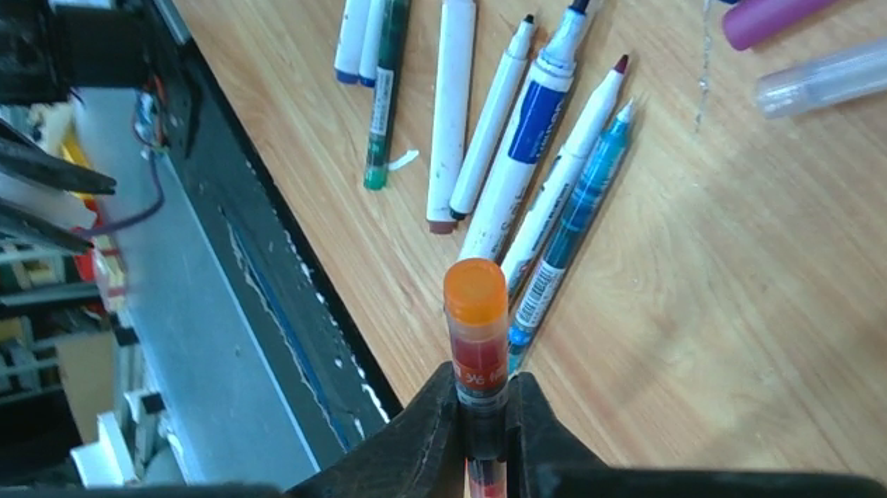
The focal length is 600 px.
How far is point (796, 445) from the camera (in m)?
0.174
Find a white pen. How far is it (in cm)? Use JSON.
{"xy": [511, 66], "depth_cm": 21.3}
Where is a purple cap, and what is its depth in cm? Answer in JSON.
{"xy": [755, 24], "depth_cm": 14.8}
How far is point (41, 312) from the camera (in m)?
4.138
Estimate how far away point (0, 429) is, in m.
4.085
